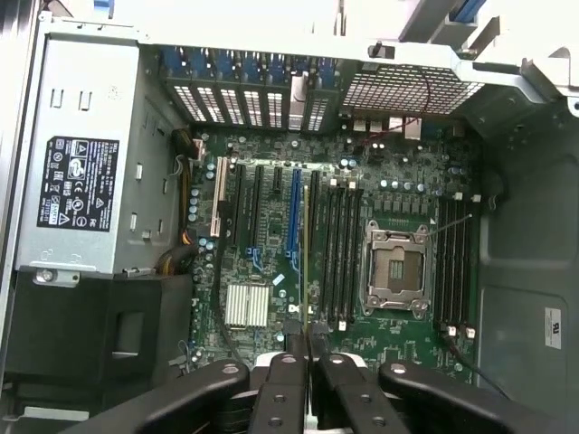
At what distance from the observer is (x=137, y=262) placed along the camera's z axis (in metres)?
0.282

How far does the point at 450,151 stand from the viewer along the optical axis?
0.403 m

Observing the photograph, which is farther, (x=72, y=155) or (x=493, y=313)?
(x=493, y=313)

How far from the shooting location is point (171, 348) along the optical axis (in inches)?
11.72

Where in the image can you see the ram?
(307, 257)

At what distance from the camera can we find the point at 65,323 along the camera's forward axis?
9.28 inches

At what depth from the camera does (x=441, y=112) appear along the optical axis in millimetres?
366

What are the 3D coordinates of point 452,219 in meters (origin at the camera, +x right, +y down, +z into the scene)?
(0.182, -0.003, 0.393)

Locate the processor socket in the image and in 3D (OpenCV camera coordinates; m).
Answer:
[396, 268], at (0.118, 0.051, 0.387)

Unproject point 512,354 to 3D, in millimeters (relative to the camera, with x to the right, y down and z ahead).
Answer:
(207, 123, 326)

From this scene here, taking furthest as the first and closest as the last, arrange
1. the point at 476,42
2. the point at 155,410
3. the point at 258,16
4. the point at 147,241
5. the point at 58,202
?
the point at 258,16 > the point at 476,42 > the point at 147,241 > the point at 58,202 > the point at 155,410

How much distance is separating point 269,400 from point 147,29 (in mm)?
262

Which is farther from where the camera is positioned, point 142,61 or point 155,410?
point 142,61

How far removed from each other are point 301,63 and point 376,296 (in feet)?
0.802

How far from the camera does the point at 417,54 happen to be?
0.253 meters

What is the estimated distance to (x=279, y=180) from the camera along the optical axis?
0.392 metres

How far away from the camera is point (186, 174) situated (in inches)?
14.73

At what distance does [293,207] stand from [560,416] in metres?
0.283

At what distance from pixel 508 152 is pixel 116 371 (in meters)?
0.399
